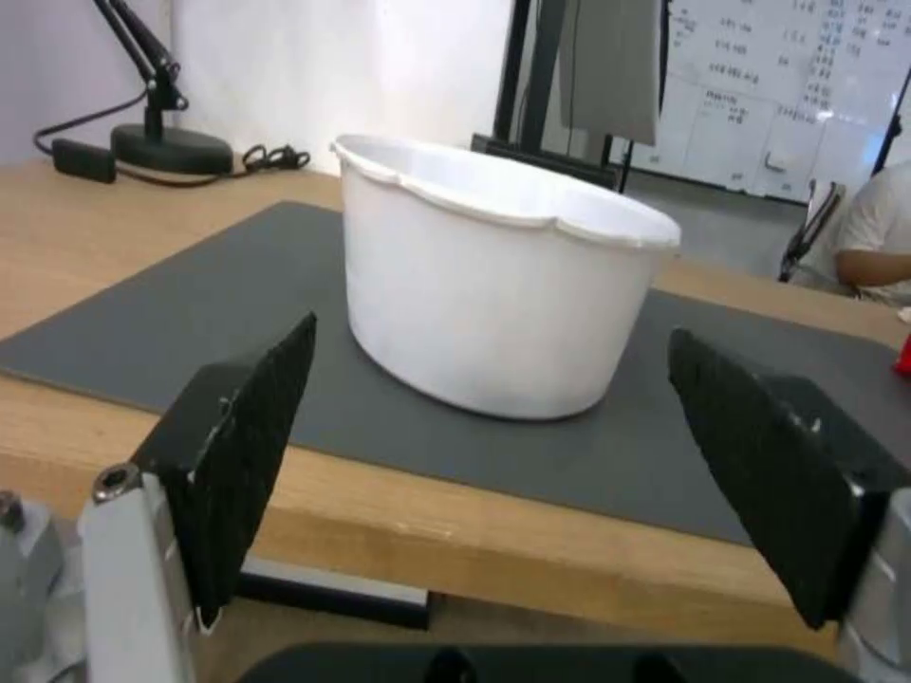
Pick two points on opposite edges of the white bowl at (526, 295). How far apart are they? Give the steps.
True size ≈ 17.5 cm
Edge pixels: (345, 244), (632, 325)
Size in pixels = √((632 - 345)² + (325 - 244)²) = 298 px
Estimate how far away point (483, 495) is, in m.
0.230
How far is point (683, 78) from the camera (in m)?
2.640
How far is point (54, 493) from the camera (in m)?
0.201
